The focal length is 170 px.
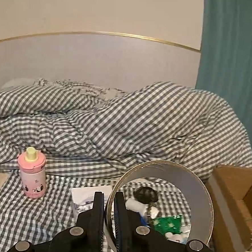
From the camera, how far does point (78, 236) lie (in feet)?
0.209

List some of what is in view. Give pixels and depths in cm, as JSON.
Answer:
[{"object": "green packet", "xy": [166, 222], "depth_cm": 40.1}, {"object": "white printed pack", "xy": [85, 199], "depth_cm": 40.9}, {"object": "pale yellow cap", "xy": [31, 154], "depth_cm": 42.0}]

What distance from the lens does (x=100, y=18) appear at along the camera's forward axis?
3.785 feet

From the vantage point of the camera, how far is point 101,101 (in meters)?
0.757

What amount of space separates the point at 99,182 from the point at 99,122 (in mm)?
204

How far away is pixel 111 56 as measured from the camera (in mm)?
1270

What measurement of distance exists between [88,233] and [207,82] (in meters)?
1.628

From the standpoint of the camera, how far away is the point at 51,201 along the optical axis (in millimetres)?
457

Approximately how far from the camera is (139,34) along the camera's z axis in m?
1.221

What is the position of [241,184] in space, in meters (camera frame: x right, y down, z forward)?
(0.414, 0.186, 0.493)

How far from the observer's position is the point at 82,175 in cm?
55.9

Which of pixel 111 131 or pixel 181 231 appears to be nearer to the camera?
pixel 181 231

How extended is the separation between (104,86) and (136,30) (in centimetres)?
51.8

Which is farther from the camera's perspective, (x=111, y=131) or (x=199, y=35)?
(x=199, y=35)

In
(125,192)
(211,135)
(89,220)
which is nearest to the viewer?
(89,220)

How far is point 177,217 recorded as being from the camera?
0.417m

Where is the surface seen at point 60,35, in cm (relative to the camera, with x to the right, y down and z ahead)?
(-48.1, -72.9, 117.0)

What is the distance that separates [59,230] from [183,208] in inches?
14.88
